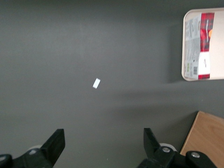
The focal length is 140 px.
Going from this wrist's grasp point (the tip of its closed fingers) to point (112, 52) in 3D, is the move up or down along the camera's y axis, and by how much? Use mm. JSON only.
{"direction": "up", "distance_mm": 181}

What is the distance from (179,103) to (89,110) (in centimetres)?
38.6

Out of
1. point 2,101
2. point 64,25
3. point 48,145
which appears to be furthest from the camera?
point 2,101

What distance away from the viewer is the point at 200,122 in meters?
0.543

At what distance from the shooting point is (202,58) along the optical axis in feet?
1.483

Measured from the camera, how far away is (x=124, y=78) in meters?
0.552

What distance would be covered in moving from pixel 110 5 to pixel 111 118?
446mm

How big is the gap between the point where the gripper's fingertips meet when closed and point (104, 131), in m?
0.455

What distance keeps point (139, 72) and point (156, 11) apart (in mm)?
239

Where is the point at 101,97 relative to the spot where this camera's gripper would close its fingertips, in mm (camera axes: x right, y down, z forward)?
(-35, -4, 402)

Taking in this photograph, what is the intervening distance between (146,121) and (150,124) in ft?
0.079

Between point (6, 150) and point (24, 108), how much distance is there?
225mm

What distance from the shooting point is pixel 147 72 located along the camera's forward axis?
549mm

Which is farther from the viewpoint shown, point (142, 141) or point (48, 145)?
point (142, 141)

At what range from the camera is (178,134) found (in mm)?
599

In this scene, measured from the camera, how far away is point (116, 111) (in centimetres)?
57.7

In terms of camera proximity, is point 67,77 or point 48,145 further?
point 67,77

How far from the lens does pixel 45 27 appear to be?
514 millimetres

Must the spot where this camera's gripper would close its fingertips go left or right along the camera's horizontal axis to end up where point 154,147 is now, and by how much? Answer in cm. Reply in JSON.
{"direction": "right", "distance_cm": 4.7}

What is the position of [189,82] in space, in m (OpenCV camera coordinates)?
(0.315, -0.013, 0.559)

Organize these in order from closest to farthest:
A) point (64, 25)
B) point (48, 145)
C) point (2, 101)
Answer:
point (48, 145), point (64, 25), point (2, 101)

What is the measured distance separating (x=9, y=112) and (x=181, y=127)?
743 mm

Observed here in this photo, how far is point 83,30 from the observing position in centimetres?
51.8

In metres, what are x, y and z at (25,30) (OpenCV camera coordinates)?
(-0.333, -0.212, 0.515)

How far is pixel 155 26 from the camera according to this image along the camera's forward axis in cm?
51.8

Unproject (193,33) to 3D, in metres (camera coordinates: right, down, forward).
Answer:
(0.283, -0.182, 0.473)
